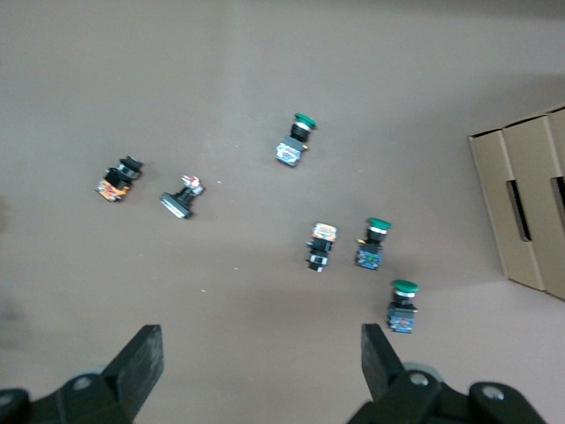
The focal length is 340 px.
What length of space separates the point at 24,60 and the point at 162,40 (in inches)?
9.29

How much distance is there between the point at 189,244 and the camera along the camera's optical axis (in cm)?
56.8

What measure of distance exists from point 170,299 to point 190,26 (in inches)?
17.82

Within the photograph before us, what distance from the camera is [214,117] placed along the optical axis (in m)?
0.556

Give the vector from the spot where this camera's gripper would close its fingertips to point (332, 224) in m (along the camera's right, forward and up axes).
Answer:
(0.088, 0.393, 0.041)

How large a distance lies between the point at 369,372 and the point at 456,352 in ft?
1.700

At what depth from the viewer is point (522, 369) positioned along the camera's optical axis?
0.556 metres

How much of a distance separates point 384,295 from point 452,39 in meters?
0.424

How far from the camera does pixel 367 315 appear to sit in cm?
56.2

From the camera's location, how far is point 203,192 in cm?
56.3

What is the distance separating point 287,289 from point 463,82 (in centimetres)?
43.7

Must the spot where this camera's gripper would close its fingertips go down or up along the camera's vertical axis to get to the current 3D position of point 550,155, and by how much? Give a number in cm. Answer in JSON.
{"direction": "up", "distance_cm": 12.7}

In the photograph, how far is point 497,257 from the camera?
549 millimetres

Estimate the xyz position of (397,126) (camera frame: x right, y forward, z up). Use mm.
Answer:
(181, 546, 139)

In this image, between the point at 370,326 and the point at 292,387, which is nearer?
the point at 370,326

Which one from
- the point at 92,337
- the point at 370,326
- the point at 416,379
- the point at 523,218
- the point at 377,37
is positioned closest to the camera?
the point at 416,379

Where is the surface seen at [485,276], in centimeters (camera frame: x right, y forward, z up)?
(32.6, 55.1, -10.2)

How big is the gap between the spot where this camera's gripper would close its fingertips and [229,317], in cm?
43.1

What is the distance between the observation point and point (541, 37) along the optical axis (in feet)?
1.743

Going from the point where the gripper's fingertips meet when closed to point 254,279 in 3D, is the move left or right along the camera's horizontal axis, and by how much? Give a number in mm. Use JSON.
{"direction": "left", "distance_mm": 39}

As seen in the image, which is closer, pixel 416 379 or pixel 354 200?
pixel 416 379

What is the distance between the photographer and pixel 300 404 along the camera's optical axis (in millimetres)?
574

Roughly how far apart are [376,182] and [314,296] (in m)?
0.212

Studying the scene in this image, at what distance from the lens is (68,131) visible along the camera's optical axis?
567mm

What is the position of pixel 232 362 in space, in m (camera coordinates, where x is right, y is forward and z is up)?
(-0.088, 0.575, -0.252)

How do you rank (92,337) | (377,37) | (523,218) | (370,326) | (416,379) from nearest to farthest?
(416,379) < (370,326) < (523,218) < (377,37) < (92,337)

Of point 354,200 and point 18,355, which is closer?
point 354,200
